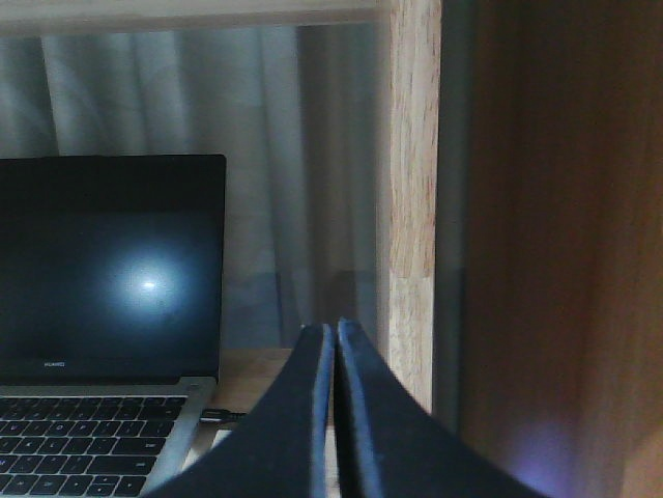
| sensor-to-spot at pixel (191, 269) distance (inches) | 20.2 |
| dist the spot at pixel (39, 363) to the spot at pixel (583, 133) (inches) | 20.8 |
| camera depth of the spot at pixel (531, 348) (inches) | 19.2 |
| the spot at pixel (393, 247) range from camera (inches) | 10.5 |
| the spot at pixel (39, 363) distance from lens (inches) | 20.0 |
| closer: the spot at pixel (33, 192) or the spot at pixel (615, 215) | spot at pixel (615, 215) |
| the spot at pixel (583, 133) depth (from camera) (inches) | 15.2 |
